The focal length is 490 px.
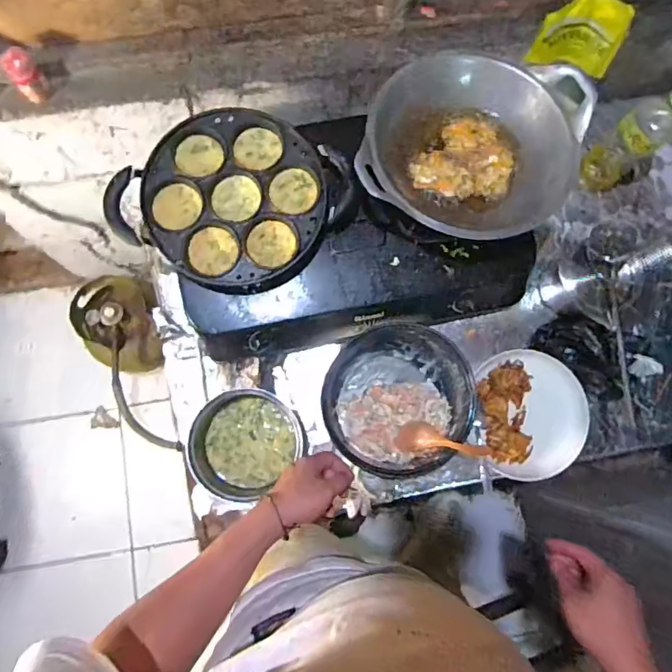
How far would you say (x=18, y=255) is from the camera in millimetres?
1521

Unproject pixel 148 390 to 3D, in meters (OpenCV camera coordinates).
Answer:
(-0.581, 0.169, 1.515)

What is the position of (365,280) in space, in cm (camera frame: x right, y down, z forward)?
(4.8, -9.2, 81.0)

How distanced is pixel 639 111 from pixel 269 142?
1.993 feet

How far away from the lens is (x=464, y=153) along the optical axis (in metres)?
0.782

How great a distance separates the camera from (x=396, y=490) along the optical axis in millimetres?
850

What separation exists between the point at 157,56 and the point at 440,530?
1.330 m

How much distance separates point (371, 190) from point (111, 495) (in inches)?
55.51

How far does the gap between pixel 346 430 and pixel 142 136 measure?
662 mm

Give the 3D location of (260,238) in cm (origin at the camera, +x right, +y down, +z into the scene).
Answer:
(-11.7, -15.1, 75.7)

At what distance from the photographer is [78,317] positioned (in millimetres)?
1271

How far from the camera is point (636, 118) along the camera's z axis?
799mm

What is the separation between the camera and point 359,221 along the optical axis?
796 millimetres

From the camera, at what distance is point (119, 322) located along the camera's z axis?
127.3 centimetres

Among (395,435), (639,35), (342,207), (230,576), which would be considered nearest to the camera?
(230,576)

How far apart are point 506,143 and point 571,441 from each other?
1.695 ft

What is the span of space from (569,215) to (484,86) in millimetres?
329

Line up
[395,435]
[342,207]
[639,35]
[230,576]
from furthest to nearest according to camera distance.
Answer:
1. [639,35]
2. [395,435]
3. [342,207]
4. [230,576]

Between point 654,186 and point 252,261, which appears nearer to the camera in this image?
point 252,261

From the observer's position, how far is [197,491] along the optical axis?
855 millimetres

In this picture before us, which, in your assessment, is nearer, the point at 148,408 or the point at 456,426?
the point at 456,426

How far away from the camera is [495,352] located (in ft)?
2.933

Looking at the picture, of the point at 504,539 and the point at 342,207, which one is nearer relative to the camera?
the point at 342,207
